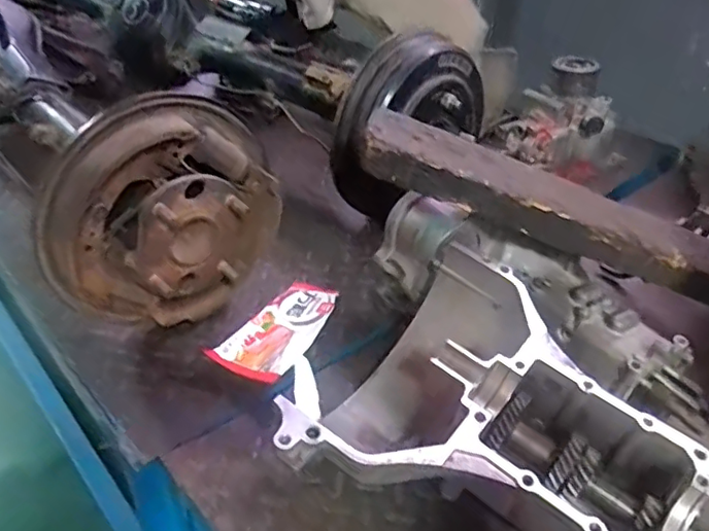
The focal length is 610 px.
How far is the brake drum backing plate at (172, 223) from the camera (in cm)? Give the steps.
Edges: (36, 212), (281, 212)
Real size: about 27.1 cm
Apparent size = 281 - 36 = 245 px
Depth = focal length * real size / apparent size = 610 * 27.1 / 245 = 67.5 cm
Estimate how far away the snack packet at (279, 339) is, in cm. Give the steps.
Edges: (231, 371), (336, 291)
Real size: about 15.5 cm
Apparent size = sqrt((336 - 231)^2 + (371 - 291)^2) = 132 px
Depth = focal length * real size / apparent size = 610 * 15.5 / 132 = 71.6 cm
